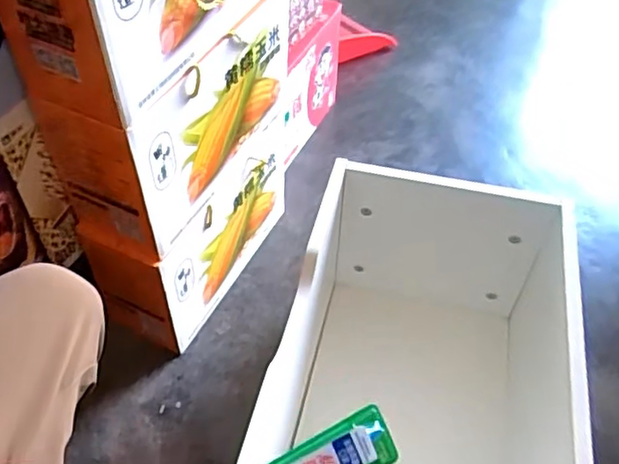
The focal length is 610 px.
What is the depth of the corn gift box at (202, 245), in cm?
93.6
